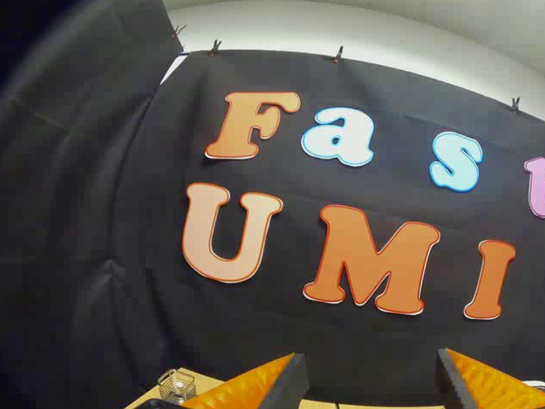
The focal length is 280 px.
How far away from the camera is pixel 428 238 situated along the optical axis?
68.6cm

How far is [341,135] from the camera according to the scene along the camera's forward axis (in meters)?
0.864

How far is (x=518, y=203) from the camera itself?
2.164 ft

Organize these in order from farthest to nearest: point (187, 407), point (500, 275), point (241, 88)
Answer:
point (241, 88) → point (500, 275) → point (187, 407)

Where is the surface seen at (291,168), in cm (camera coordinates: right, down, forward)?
(5.6, -12.5, 84.0)

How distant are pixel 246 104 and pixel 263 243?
0.593 m

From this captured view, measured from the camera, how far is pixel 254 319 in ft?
2.386

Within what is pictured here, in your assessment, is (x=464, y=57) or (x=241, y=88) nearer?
(x=241, y=88)

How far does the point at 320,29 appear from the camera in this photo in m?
1.947

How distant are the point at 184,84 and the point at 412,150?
3.273ft

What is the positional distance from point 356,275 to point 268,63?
103.8 cm

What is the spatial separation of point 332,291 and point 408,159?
0.527 m

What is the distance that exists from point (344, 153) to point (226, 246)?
48.1cm

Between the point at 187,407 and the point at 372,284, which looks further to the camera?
the point at 372,284

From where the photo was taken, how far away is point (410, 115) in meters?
0.862

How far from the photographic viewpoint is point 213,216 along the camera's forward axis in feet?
2.708

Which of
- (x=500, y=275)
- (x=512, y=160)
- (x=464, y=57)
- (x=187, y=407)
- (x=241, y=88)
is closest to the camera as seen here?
(x=187, y=407)

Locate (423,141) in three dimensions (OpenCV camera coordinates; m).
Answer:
(0.494, -0.262, 0.808)

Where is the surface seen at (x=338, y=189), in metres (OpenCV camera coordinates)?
(0.193, -0.050, 0.789)

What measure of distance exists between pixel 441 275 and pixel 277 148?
0.676 meters

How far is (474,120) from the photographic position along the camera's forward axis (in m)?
0.814

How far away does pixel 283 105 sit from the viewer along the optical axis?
3.139 feet

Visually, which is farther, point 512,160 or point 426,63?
point 426,63
